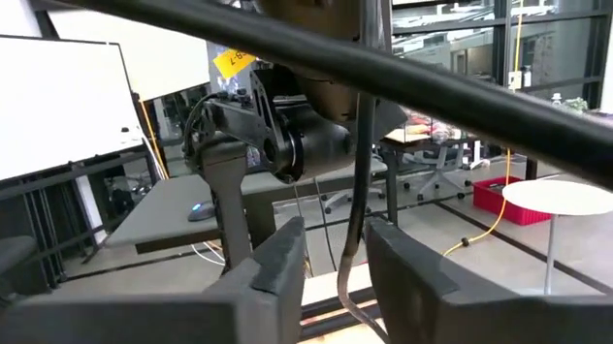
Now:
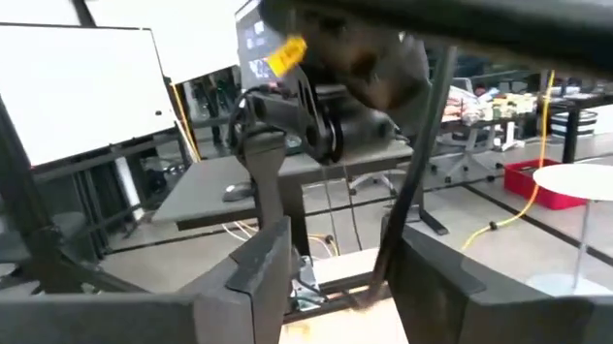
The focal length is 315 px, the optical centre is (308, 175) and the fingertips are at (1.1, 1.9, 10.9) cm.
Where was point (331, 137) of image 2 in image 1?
[290, 149]
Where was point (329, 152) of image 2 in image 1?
[288, 166]
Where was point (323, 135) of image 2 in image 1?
[281, 147]
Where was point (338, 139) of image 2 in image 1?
[298, 152]
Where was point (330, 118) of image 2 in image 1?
[289, 130]
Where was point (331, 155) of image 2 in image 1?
[290, 169]
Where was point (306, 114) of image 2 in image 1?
[264, 125]
